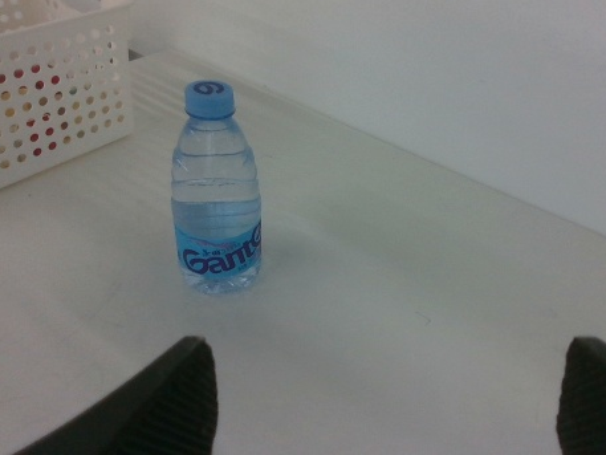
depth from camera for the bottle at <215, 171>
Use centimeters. 41cm, roughly.
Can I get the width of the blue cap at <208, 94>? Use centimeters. Best guess: 3cm.
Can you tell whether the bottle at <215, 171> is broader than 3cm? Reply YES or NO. YES
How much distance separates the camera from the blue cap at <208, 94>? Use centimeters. Around 38cm.
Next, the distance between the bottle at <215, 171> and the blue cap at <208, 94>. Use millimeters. About 53mm.
